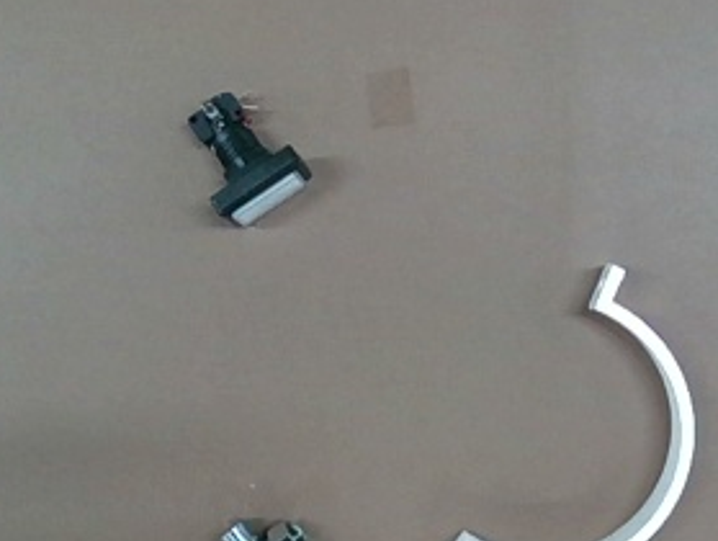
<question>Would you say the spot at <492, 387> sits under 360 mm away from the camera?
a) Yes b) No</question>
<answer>b)</answer>
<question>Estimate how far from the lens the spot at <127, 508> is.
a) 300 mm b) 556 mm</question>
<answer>b)</answer>
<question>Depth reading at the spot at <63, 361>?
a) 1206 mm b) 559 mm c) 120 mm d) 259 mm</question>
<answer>b)</answer>
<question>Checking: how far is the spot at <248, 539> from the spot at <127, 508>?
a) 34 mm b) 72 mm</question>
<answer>b)</answer>
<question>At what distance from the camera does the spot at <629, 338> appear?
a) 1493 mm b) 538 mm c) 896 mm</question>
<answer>b)</answer>
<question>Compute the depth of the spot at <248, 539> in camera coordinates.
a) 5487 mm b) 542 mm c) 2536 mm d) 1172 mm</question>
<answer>b)</answer>
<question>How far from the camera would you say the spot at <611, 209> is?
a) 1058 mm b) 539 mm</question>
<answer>b)</answer>
